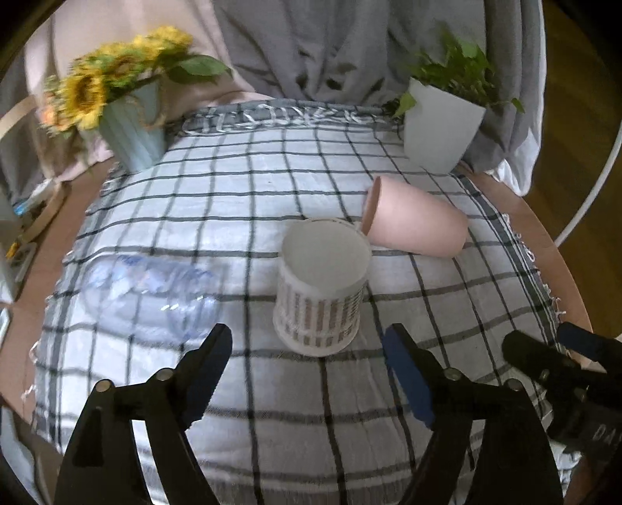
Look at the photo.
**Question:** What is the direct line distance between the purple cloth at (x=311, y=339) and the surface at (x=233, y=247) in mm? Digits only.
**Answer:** No purple cloth visible

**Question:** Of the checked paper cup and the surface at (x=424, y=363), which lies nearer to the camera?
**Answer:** surface at (x=424, y=363)

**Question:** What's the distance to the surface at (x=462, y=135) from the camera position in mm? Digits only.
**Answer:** 291

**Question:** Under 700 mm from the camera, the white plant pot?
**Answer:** Yes

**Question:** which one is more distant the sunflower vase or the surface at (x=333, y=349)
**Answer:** sunflower vase

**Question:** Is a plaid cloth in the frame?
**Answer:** Yes

